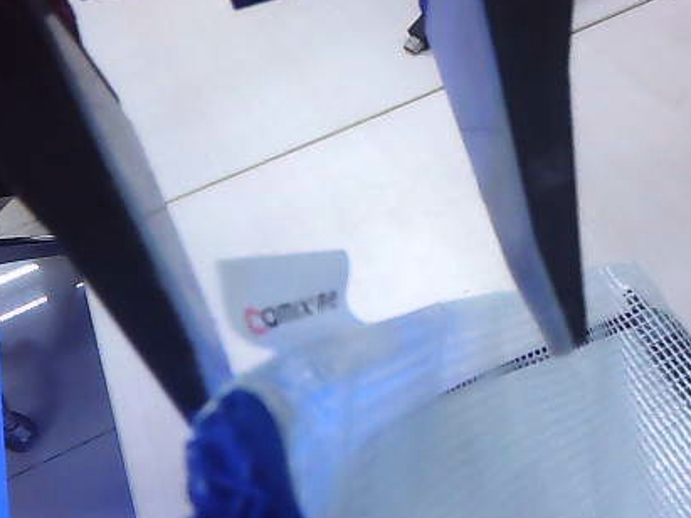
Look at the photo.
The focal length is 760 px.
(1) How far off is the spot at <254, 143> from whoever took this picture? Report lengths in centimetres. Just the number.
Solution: 50.9
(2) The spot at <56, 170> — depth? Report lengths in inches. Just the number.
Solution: 3.9
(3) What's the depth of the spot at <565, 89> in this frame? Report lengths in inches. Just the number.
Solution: 4.0
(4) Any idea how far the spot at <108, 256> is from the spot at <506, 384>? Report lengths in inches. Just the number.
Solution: 9.9
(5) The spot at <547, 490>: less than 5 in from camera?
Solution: no
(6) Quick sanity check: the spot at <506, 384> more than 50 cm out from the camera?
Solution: no
